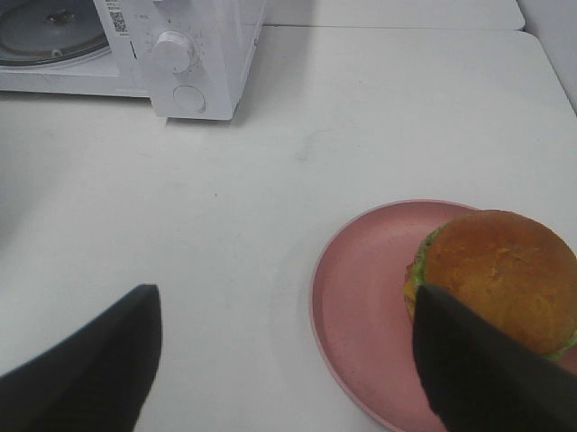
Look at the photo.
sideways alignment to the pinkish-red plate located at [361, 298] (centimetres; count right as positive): 6.3
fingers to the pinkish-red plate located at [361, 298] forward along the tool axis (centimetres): 21.4
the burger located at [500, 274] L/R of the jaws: right
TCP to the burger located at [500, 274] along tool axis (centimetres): 13.6
